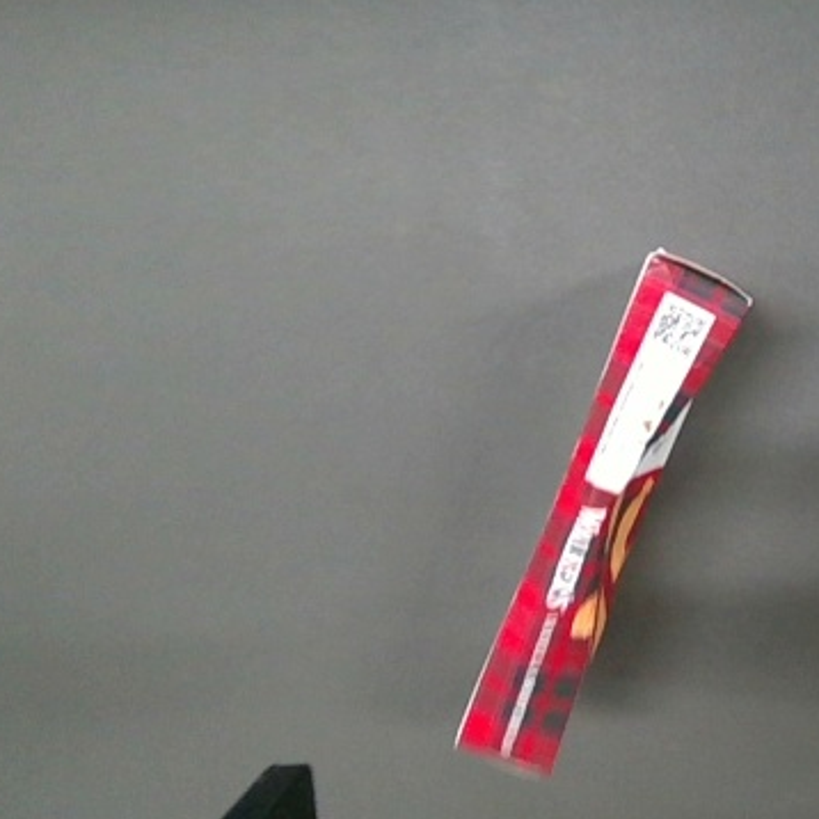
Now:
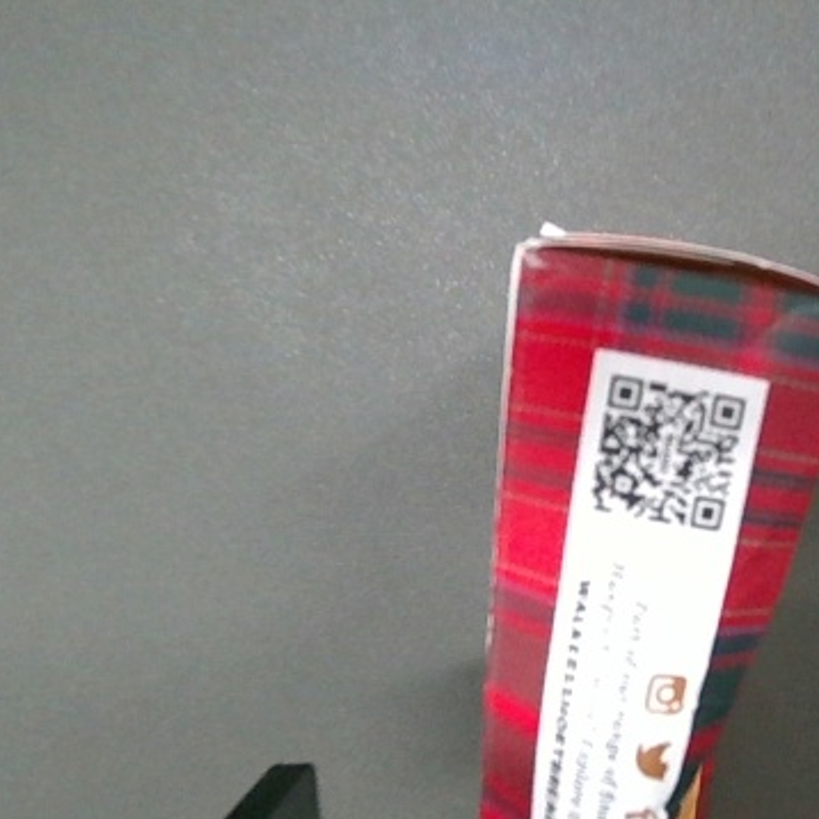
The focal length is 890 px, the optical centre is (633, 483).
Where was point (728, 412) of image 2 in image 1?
[701, 322]
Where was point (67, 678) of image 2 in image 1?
[331, 380]
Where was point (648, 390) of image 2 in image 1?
[678, 309]
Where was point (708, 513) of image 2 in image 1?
[686, 350]
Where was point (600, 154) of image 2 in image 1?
[671, 202]
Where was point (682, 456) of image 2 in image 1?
[683, 331]
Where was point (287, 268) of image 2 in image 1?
[509, 211]
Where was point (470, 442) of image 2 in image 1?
[571, 318]
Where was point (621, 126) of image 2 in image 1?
[684, 193]
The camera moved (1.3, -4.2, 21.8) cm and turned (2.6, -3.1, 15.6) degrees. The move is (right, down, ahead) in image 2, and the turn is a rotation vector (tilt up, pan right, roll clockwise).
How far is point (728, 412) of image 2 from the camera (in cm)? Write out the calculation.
In image 1: (701, 322)
Lens distortion: small
With the camera's turn undone = (701, 322) rotated by (-2.6, 3.1, -15.6) degrees = (708, 344)
Shift in y = 344 − 412 = -68 px
Pixels from centre = 344 − 483 = -139 px
Depth = (focal length × move down − pixels from centre × move ahead) ÷ shift = (890 × (-4.2) − (-139) × 21.8) ÷ (-68) = (-3738 − (-3030.2)) ÷ (-68) = -707.8 ÷ (-68) = 10.4 cm
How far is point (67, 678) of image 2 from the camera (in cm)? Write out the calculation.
In image 1: (331, 380)
Lens distortion: small
With the camera's turn undone = (331, 380) rotated by (-2.6, 3.1, -15.6) degrees = (373, 498)
Shift in x = 373 − 67 = 306 px
Pixels from centre = 373 − 633 = -260 px
Depth = (focal length × move right − pixels from centre × move ahead) ÷ shift = (890 × 1.3 − (-260) × 21.8) ÷ 306 = (1157 − (-5668)) ÷ 306 = 6825 ÷ 306 = 22.3 cm
